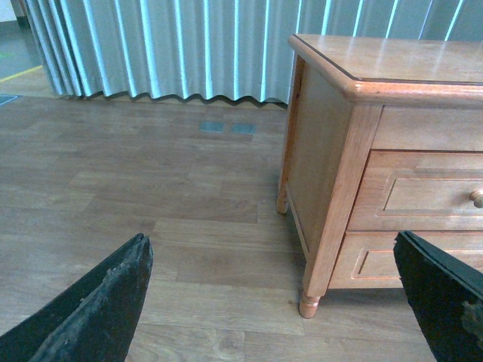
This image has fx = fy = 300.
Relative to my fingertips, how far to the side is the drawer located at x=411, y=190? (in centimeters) right: 25.3
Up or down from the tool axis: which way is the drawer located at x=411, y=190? down
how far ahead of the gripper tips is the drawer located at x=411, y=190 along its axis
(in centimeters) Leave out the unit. 31.7
